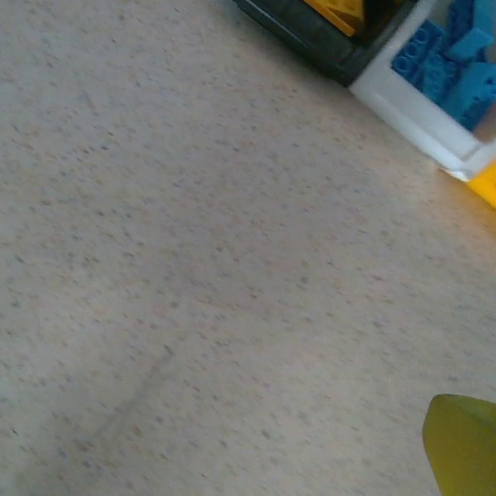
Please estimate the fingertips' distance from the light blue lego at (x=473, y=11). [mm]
431 millimetres
